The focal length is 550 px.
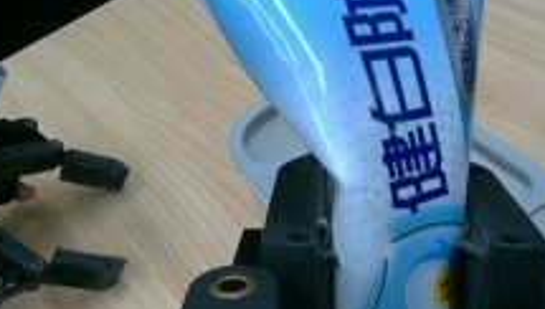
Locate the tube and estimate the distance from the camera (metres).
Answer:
(371, 69), 0.079 metres

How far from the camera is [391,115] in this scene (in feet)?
0.260

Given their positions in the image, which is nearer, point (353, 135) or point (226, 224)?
point (353, 135)

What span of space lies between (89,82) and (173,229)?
193 millimetres

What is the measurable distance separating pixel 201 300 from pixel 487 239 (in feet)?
0.132

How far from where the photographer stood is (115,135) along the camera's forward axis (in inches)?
16.96

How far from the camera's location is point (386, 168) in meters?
0.079

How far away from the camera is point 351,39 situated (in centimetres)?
8.0

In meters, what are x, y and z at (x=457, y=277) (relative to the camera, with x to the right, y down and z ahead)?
(0.029, 0.019, 0.082)

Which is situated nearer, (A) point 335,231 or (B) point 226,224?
(A) point 335,231

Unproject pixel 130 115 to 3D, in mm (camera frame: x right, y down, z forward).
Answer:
(-108, -30, 442)

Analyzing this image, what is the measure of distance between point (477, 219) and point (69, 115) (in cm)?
42.7

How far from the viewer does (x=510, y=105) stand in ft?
1.158

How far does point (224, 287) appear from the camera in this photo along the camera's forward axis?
75 millimetres

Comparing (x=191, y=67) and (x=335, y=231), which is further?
(x=191, y=67)

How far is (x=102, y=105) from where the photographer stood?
0.459 meters

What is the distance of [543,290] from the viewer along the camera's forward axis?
0.228ft
